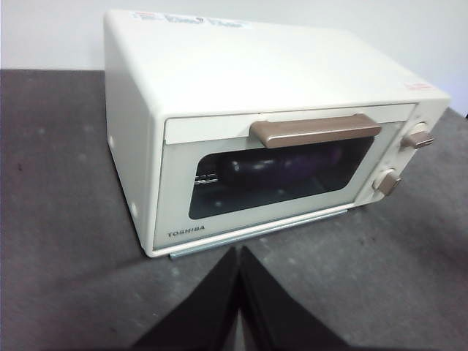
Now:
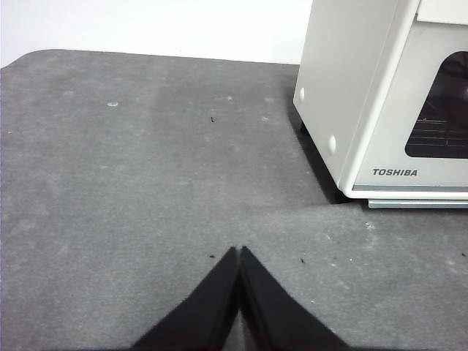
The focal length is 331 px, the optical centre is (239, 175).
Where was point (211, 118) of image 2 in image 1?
[19, 165]
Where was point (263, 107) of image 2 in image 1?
[81, 140]
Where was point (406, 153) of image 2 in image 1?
[191, 218]
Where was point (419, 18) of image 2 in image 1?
[168, 142]
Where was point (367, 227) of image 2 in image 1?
[172, 274]
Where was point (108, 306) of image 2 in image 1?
out of view
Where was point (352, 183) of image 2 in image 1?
[152, 247]
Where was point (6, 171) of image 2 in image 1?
out of view
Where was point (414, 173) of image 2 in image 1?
[202, 228]
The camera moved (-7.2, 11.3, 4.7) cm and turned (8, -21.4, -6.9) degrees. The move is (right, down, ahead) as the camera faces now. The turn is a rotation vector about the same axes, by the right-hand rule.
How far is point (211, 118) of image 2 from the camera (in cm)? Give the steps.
Same point in image 1: (19, 165)
Lens distortion: small
With the camera's turn undone = (19, 165) rotated by (-8, 21.4, 6.9) degrees = (167, 194)
Disparity in y = 194 - 118 = 76 px
Pixels from centre = 194 - 175 = 19 px
Depth = (focal length * move down - pixels from centre * move ahead) / disparity = (331 * 11.3 - 19 * 4.7) / 76 = (3740.3 - 89.3) / 76 = 3651 / 76 = 48.0 cm
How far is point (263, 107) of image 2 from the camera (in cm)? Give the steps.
Same point in image 1: (81, 140)
Lens distortion: small
With the camera's turn undone = (81, 140) rotated by (-8, 21.4, 6.9) degrees = (218, 178)
Disparity in y = 178 - 107 = 71 px
Pixels from centre = 178 - 175 = 3 px
Depth = (focal length * move down - pixels from centre * move ahead) / disparity = (331 * 11.3 - 3 * 4.7) / 71 = (3740.3 - 14.1) / 71 = 3726.2 / 71 = 52.5 cm
